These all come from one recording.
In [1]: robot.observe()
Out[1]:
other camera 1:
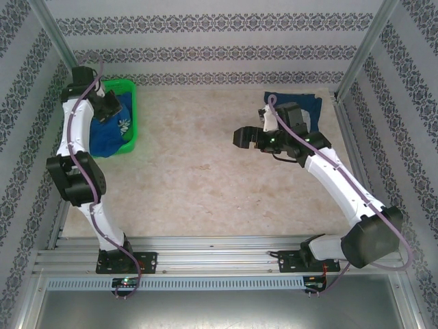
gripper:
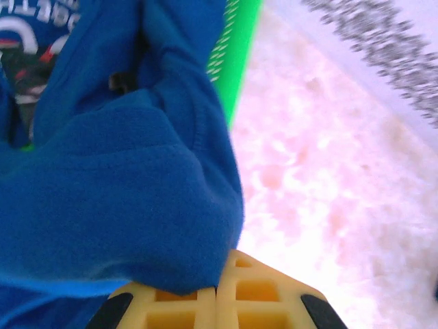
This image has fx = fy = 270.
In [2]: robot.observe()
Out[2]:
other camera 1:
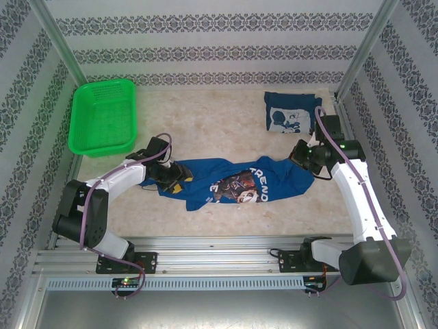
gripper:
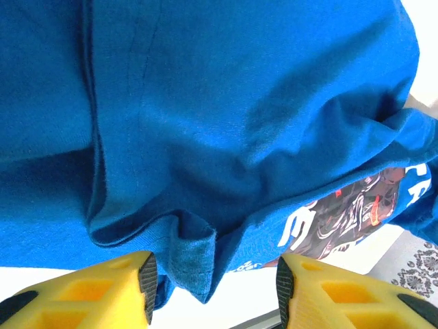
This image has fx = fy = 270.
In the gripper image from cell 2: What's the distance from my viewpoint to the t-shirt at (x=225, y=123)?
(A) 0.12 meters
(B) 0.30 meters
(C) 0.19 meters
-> A
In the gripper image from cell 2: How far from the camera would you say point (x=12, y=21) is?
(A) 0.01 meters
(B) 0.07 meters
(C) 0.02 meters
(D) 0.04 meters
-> B
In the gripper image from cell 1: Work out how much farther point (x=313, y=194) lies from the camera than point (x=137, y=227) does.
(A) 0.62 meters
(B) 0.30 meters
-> B
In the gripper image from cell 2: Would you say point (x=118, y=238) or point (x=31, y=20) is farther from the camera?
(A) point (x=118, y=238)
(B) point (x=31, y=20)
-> A
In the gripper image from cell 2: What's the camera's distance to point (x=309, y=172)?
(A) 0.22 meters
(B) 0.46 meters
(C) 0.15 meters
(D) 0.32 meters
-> C
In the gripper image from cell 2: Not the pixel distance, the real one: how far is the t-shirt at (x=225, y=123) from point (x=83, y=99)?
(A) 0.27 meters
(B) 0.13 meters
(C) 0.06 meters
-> C
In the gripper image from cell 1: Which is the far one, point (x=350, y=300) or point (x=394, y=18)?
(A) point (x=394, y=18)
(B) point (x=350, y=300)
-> B
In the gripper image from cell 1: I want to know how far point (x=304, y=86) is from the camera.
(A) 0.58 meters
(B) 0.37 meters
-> B
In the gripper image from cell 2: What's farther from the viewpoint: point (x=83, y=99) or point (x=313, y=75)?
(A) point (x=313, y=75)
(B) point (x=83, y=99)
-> A
